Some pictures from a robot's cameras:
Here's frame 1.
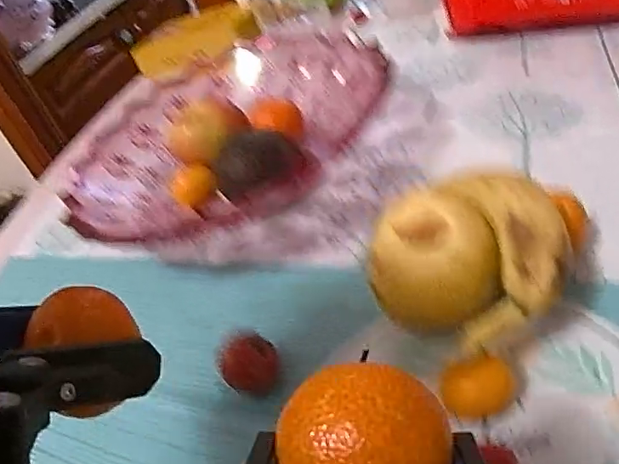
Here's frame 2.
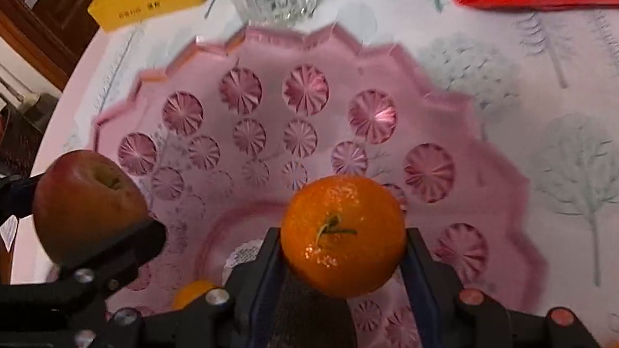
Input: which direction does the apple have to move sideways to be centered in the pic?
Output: Right.
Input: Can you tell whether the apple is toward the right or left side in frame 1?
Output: Right.
